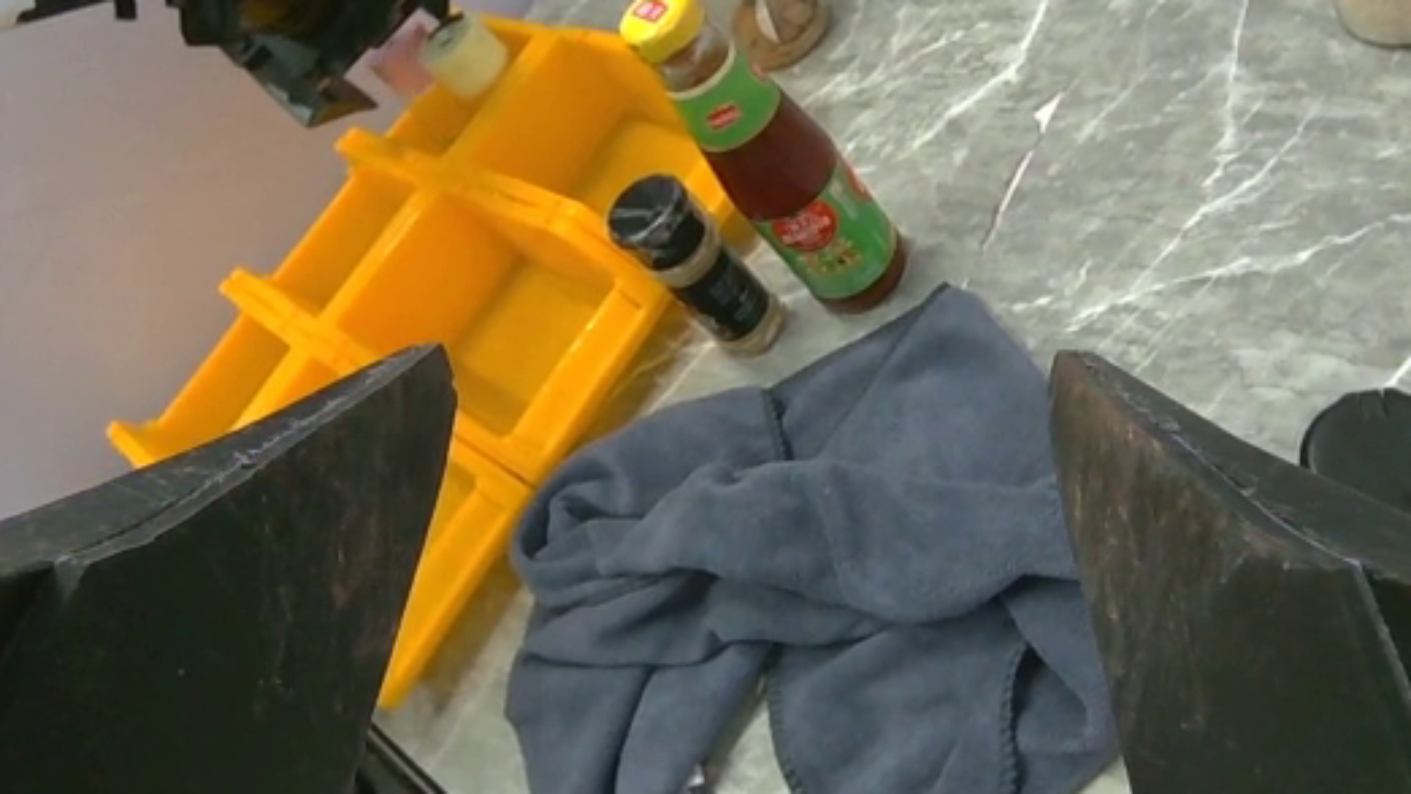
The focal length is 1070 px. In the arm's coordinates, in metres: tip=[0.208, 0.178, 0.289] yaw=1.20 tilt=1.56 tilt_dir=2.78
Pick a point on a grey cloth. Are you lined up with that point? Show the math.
Grey cloth: at (843, 532)
Where the gripper would land if lowered vertically: (1207, 783)
Offset right in the image ≈ -0.110 m
Offset up in the image ≈ 0.096 m
Image right, in the arm's axes = (cos(yaw), sin(yaw)) = (cos(1.20), sin(1.20)) = (0.362, 0.932)
Image up, in the arm's axes = (-sin(yaw), cos(yaw)) = (-0.932, 0.362)
Move = offset right × image right + offset up × image up = -0.110 × (0.362, 0.932) + 0.096 × (-0.932, 0.362) = (-0.129, -0.068) m
Goal = tip + move = (0.208, 0.178) + (-0.129, -0.068) = (0.079, 0.110) m
Distance to move = √((-0.129)² + (-0.068)²) = 0.146 m
Lined up (within 0.02 m)? 0.146 ≥ 0.02, so no
